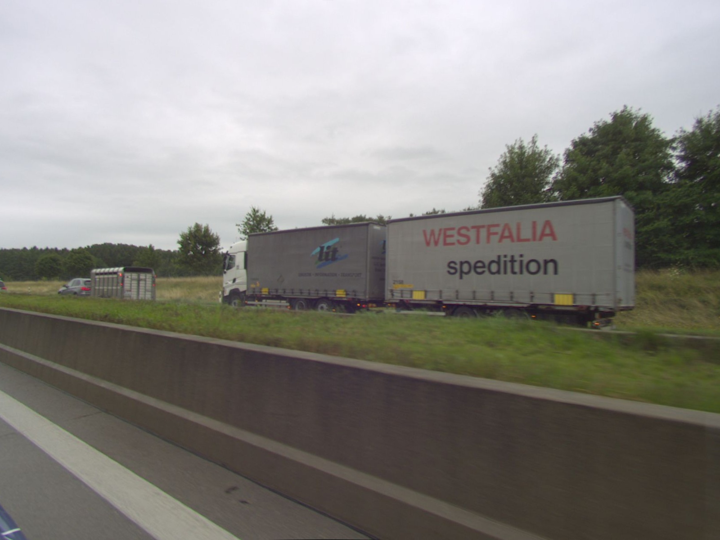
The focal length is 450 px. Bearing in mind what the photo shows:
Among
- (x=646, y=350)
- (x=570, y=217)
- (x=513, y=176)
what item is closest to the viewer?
(x=646, y=350)

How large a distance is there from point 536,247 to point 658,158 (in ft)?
83.3

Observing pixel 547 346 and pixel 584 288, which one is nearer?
pixel 547 346

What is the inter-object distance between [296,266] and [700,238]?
47.3 feet

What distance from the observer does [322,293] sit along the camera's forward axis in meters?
19.4

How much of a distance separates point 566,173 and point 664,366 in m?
36.4

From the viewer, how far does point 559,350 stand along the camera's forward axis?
398 cm

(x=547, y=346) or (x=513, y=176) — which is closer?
(x=547, y=346)

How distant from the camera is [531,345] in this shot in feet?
13.6

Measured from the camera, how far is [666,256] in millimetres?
12271

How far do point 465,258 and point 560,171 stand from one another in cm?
2579

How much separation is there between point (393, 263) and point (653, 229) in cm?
815

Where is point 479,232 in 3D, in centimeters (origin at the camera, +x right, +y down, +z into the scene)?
(397, -121, 1534)

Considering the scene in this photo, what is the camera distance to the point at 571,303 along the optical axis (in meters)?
13.7

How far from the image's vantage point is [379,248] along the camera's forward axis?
1776 centimetres

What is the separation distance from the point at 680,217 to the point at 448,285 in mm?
6649

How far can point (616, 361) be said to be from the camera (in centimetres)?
354

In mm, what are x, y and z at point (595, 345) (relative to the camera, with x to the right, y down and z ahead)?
(2052, 647, 4087)

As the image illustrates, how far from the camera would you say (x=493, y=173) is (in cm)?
4095

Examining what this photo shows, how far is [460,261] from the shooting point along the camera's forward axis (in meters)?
15.7

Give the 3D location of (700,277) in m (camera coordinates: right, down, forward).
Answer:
(8.49, 0.19, 11.83)

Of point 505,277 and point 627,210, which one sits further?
point 505,277

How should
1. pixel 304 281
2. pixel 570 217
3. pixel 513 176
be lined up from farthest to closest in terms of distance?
pixel 513 176 → pixel 304 281 → pixel 570 217
